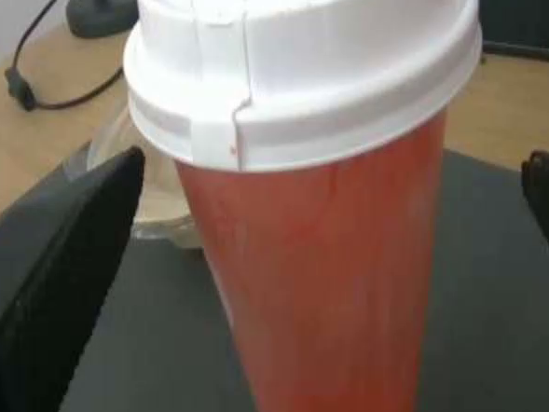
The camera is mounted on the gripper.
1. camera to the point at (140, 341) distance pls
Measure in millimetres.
280 millimetres
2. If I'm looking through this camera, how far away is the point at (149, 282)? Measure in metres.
0.310 metres
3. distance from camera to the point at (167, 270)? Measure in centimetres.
31.5 centimetres
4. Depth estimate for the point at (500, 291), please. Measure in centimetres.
24.9 centimetres
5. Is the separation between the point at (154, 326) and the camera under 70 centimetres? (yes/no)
Yes
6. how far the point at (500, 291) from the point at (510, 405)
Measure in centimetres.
5.5 centimetres
